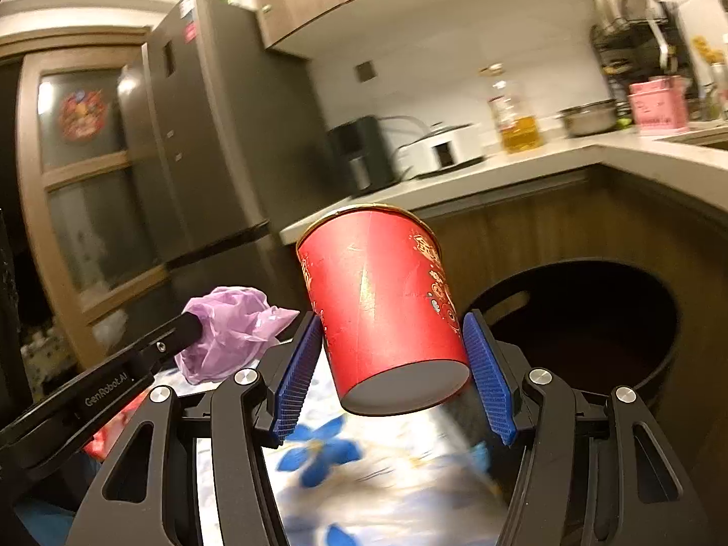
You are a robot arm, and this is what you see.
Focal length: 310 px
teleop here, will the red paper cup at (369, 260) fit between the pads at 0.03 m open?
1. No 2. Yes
1
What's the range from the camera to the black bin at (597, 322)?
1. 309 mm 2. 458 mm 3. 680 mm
1
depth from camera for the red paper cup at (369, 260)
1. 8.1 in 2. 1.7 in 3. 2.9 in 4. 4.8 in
4
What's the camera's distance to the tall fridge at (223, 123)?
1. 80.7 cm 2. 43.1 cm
1
